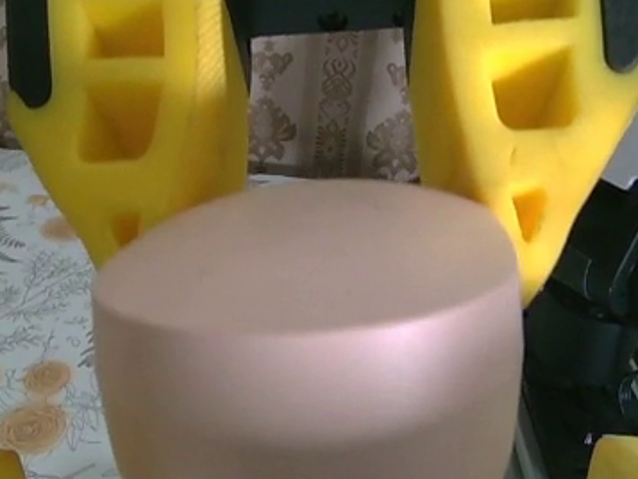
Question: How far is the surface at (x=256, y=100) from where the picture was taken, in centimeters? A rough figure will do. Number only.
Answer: 70

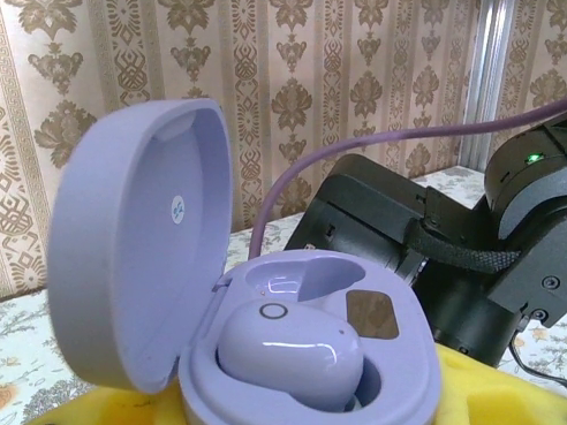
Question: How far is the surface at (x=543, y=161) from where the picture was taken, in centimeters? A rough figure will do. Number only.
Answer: 18

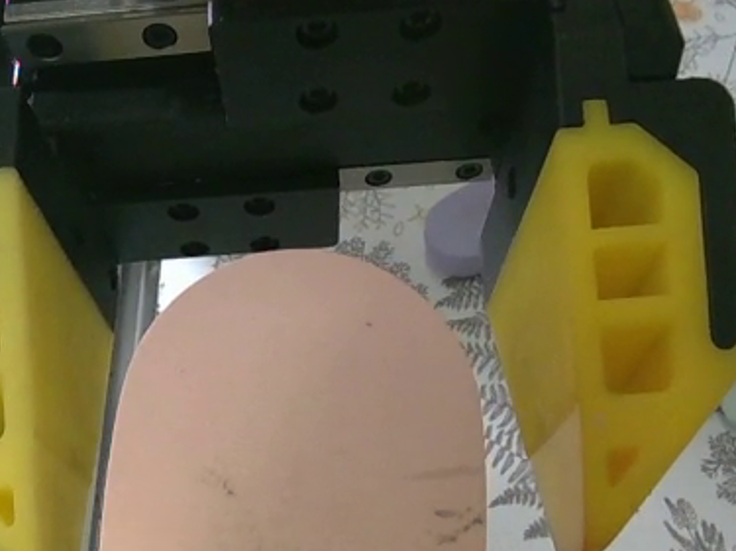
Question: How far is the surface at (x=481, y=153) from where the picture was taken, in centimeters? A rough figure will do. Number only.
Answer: 15

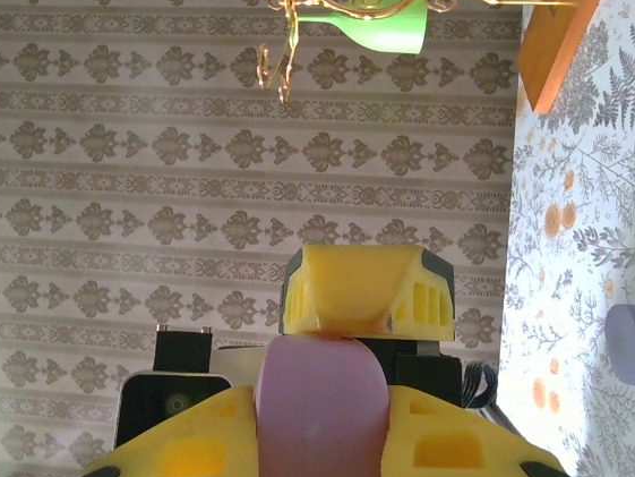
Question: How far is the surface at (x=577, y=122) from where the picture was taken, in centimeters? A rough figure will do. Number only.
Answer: 46

